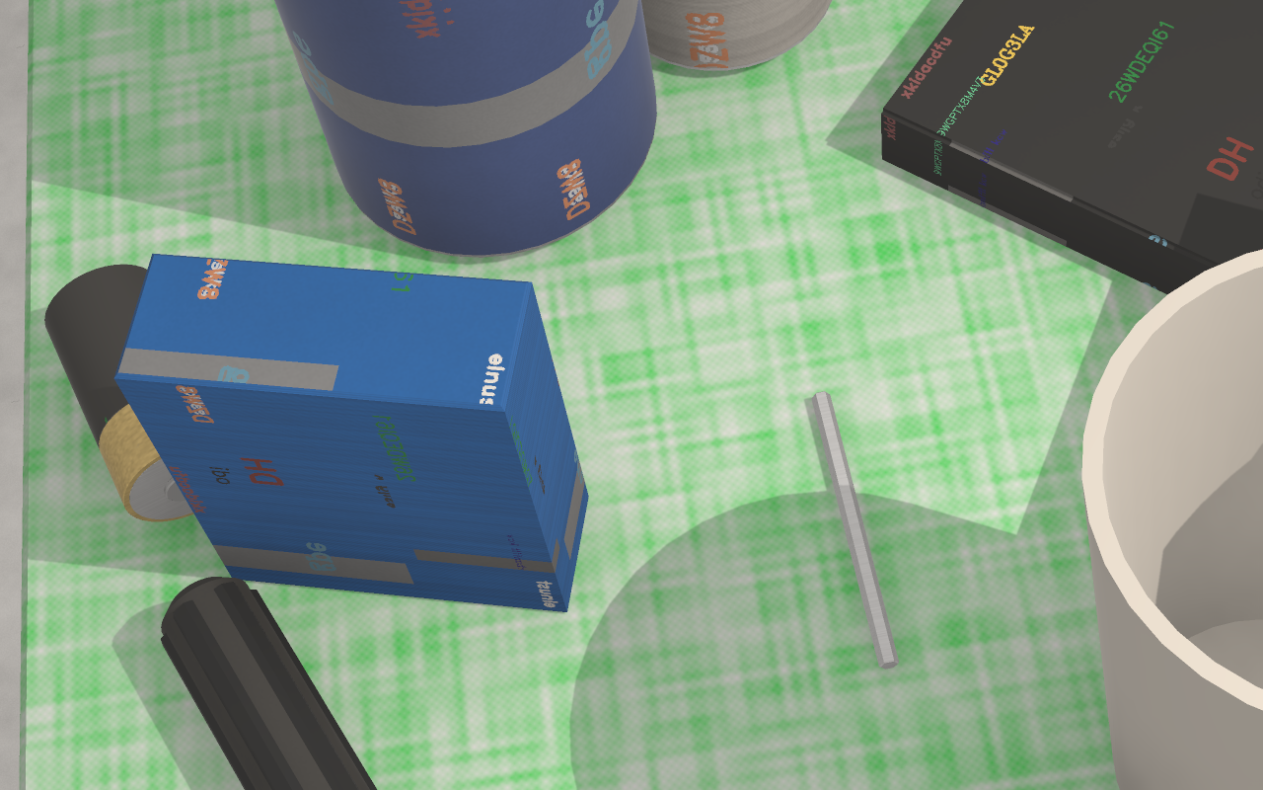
**Is point <1069, 70> in front of the box near <361, 428>, as seen from the camera? Reply YES or NO.**
NO

**Point <1261, 605> is how far from the camera?**
Roughly 43.7 centimetres

**how far away is point <153, 453> from the camera in this shot**
Roughly 46.1 centimetres

**From the viewpoint of this shot, is point <689, 108> under 30 centimetres away? Reply YES or NO.**
NO

**From point <1103, 620>, how far is the box near <361, 428>?**
Roughly 13.2 centimetres

**Give the depth of point <1103, 620> relative to the camera.**
Roughly 36.1 centimetres

**Need depth of point <553, 120> from the camera.**
Roughly 47.0 centimetres

**Report the depth value at point <85, 297>.**
Roughly 48.2 centimetres

